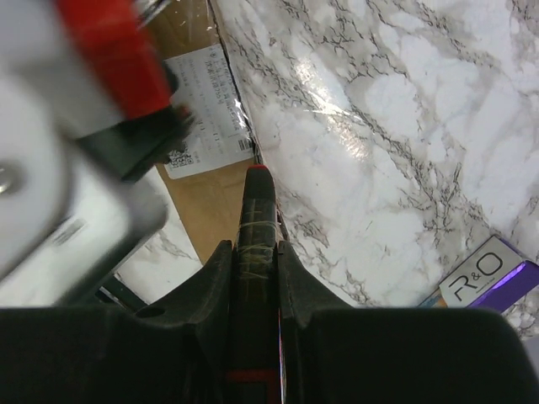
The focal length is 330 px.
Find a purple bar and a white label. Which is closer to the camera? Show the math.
Purple bar: at (523, 278), depth ≈ 32.8 cm
White label: at (217, 142), depth ≈ 22.6 cm
Comparison: 22.6 < 32.8
Closer: white label
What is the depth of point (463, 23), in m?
0.270
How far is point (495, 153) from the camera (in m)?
0.323
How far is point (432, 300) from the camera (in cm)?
38.9
